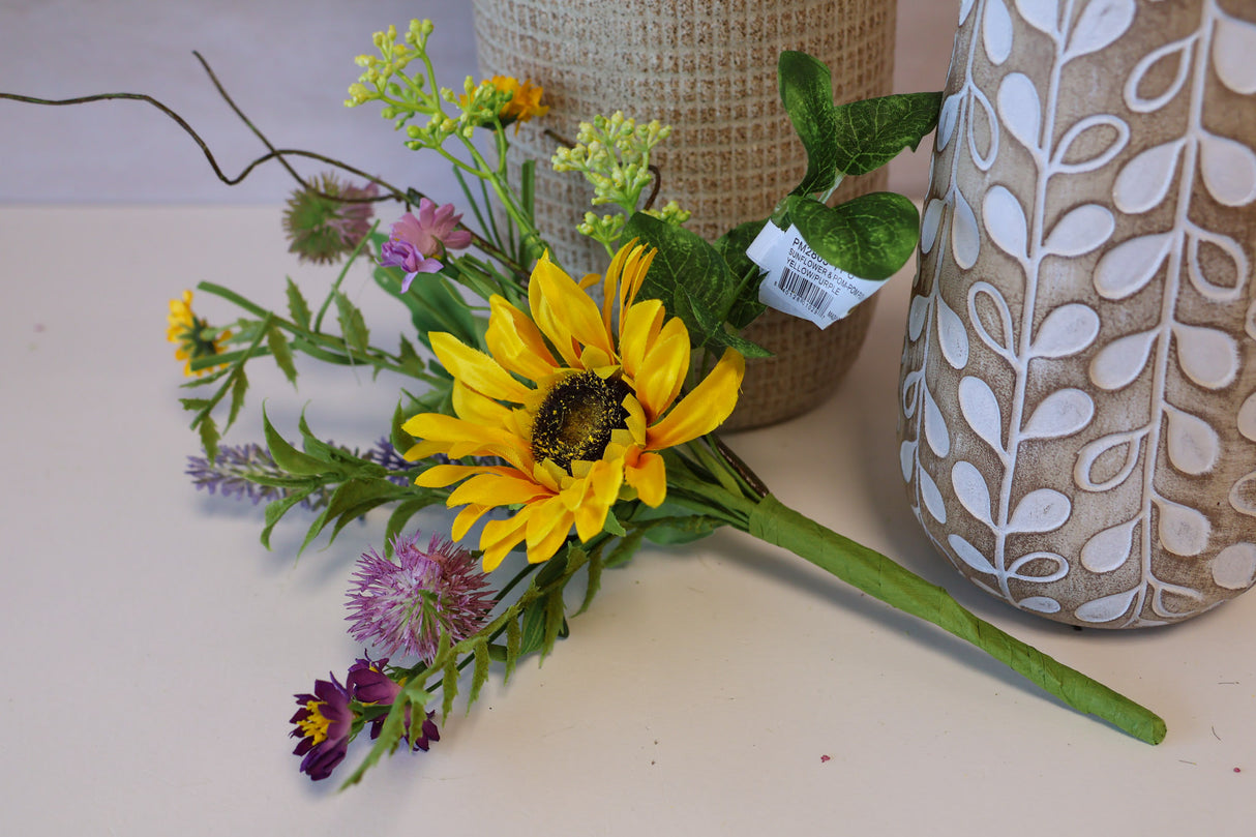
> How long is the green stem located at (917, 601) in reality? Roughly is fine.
about 19 cm
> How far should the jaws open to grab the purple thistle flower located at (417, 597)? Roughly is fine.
about 5 cm
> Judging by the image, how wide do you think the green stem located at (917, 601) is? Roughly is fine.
about 1 cm
